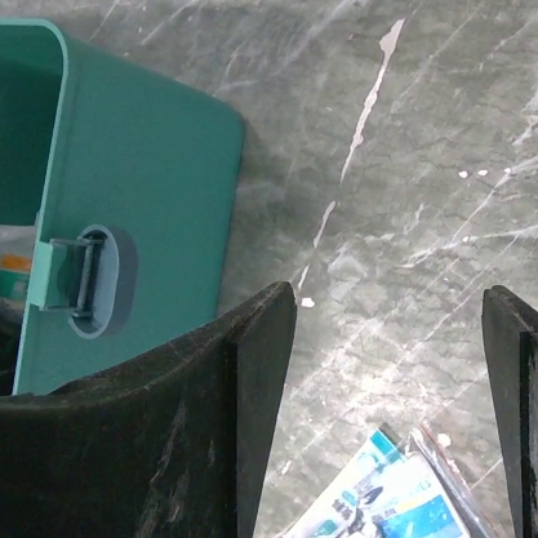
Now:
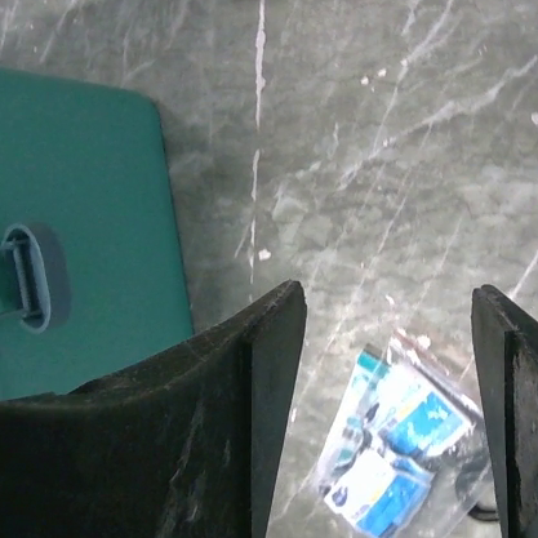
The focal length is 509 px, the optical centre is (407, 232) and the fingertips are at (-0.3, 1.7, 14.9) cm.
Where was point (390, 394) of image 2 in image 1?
[397, 483]
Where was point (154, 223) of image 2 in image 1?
[208, 239]
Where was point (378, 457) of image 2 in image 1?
out of view
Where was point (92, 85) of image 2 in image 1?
[193, 90]
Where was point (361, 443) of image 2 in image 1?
[351, 522]
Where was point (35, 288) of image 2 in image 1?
[94, 289]
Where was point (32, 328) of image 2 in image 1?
[82, 331]
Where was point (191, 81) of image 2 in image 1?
[287, 114]
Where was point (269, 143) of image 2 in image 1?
[347, 199]
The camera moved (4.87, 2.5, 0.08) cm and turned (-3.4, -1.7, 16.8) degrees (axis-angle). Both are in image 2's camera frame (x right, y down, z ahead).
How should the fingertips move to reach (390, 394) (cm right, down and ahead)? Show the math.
In image 1: (397, 483)
Lens distortion: small
Corrected for the turn = (397, 483) rotated by (3.4, 1.7, -16.8) degrees = (479, 438)
Disparity in x = 479 - 390 = 89 px
Pixels from centre = 479 - 407 = 72 px
Depth = (focal length * move right - pixels from centre * move ahead) / disparity = (509 * 4.87 - 72 * 0.08) / 89 = (2478.83 - 5.76) / 89 = 2473.07 / 89 = 27.8 cm
Right of the camera = (x - centre x) * depth / focal length = (390 - 407) * 27.8 / 509 = -0.9 cm
Down from the camera = (y - centre y) * depth / focal length = (394 - 232) * 27.8 / 509 = 8.8 cm
From the fingertips = (right, down, depth) - fingertips = (-0.9, 8.8, 27.8) - (-0.3, 1.7, 14.9) = (-0.6, 7.1, 12.9) cm
If I closed now, would that point be between the fingertips? no
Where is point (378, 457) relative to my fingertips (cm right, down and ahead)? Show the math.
In image 1: out of view, so can't triangulate
Depth by eye ≈ 27.8 cm
Right of the camera = (x - centre x) * depth / focal length = (378 - 407) * 27.8 / 509 = -1.6 cm
Down from the camera = (y - centre y) * depth / focal length = (457 - 232) * 27.8 / 509 = 12.3 cm
From the fingertips = (right, down, depth) - fingertips = (-1.6, 12.3, 27.8) - (-0.3, 1.7, 14.9) = (-1.3, 10.6, 12.9) cm
If I closed now, would that point be between the fingertips? no
